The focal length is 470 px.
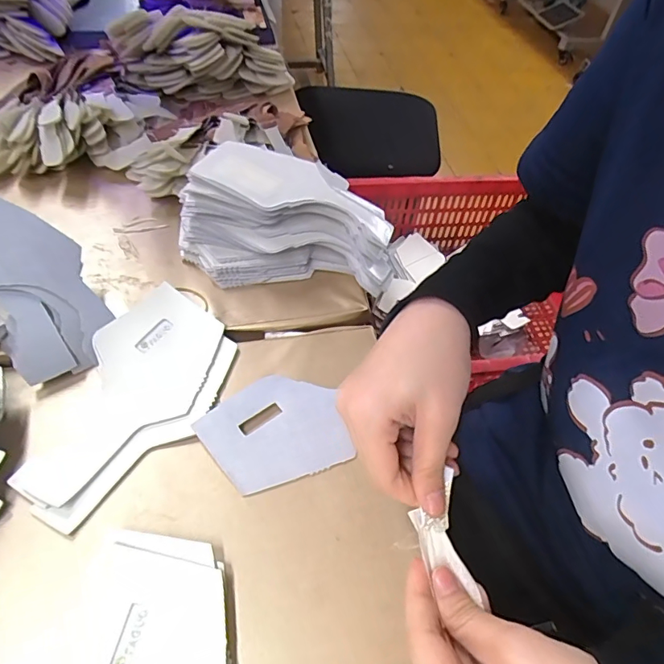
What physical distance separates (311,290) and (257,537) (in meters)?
0.225

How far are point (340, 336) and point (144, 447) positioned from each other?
183mm

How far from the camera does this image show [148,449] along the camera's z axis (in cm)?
34.9

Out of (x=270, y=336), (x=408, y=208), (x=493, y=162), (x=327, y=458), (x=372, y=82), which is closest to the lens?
(x=327, y=458)

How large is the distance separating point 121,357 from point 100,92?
0.354m

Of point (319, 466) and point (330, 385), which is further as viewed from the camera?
point (330, 385)

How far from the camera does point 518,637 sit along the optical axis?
0.653ft

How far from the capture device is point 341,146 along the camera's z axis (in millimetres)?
1142

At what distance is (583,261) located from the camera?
11.18 inches

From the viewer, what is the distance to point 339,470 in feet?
1.144

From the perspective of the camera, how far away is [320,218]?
44.0 cm

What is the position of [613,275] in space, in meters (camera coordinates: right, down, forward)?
(0.160, -0.032, 0.264)

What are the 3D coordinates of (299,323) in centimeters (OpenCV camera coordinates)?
(-2.9, -0.8, 42.7)

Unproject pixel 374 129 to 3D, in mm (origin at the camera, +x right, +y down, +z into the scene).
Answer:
(107, -507, 1181)

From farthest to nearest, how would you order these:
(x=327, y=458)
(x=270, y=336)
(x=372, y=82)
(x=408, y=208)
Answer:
1. (x=372, y=82)
2. (x=408, y=208)
3. (x=270, y=336)
4. (x=327, y=458)

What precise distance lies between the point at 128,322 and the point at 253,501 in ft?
0.597

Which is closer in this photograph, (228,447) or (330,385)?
(228,447)

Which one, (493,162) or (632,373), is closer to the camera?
(632,373)

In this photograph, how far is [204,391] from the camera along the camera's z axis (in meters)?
0.376

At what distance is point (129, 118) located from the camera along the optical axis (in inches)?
21.29

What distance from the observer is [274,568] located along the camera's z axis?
0.308m

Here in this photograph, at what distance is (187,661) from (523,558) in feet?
0.846

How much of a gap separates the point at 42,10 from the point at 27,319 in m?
0.578
